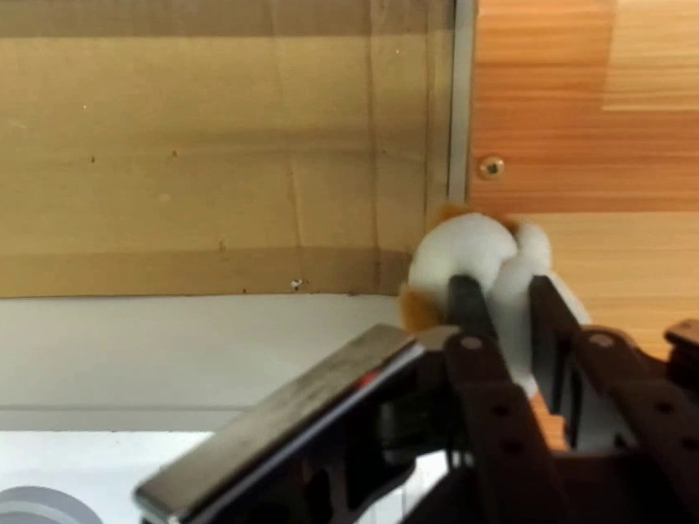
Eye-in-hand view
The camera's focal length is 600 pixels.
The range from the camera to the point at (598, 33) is 0.16 m.
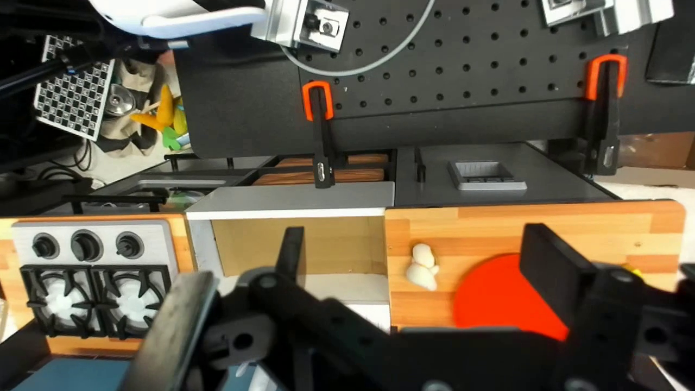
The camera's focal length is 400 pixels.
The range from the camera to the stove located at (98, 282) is 0.69 m.
